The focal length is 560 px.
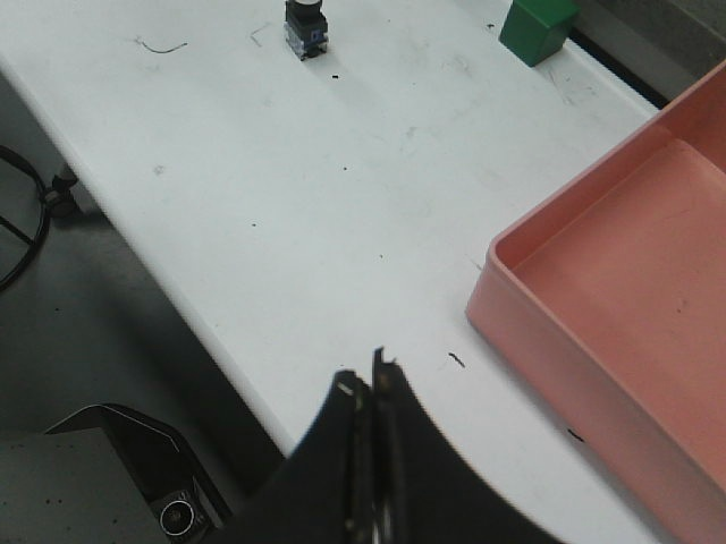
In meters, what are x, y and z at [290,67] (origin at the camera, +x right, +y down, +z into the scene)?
(-0.065, -0.183, 0.535)

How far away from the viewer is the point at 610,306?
0.447 meters

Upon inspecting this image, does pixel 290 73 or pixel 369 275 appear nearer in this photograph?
pixel 369 275

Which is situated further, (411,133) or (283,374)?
(411,133)

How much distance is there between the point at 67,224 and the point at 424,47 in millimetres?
968

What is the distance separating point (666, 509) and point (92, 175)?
18.99 inches

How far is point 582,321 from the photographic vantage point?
0.439 m

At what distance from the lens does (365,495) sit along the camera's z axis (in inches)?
3.39

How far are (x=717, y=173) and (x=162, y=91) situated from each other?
0.511m

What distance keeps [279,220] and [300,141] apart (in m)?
0.084

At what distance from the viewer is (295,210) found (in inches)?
18.23

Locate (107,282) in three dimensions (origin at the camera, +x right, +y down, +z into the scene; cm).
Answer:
(-52.6, 5.0, 117.2)

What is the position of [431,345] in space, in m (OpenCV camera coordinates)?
(0.054, 0.065, 0.422)

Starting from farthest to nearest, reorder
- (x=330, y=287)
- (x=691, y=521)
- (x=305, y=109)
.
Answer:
(x=305, y=109) > (x=330, y=287) > (x=691, y=521)

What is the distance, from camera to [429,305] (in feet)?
1.432

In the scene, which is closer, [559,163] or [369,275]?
[369,275]

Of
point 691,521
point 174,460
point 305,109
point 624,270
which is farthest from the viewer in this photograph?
point 174,460

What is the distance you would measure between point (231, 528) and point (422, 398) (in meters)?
0.348

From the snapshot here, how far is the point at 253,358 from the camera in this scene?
0.402 meters

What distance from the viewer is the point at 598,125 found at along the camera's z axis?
0.539m

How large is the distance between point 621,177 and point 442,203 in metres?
0.157

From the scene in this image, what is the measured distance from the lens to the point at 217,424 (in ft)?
3.503

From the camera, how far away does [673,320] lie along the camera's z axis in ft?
1.467
